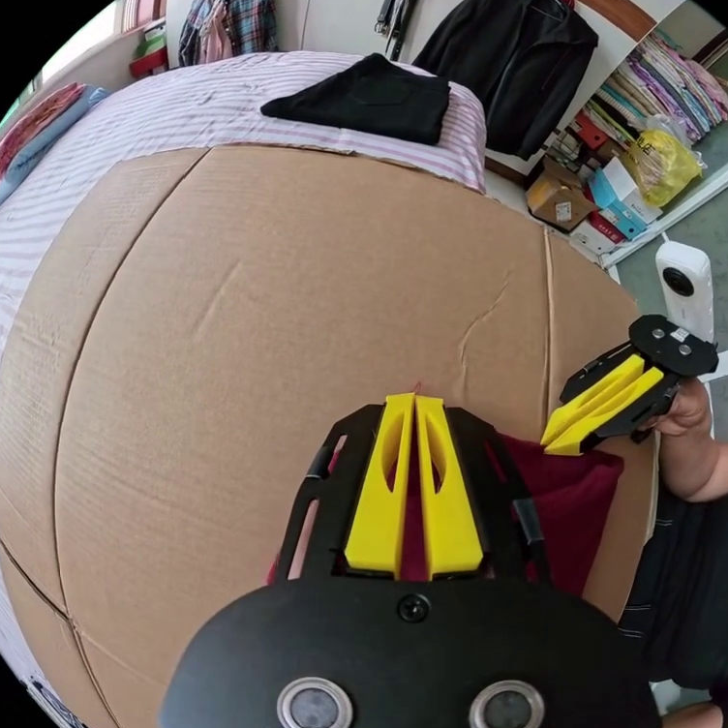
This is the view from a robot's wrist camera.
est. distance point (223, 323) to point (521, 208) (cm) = 230
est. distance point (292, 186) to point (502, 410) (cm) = 42
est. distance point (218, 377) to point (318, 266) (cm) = 16
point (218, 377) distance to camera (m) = 0.27
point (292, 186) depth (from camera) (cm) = 35
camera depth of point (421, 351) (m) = 0.29
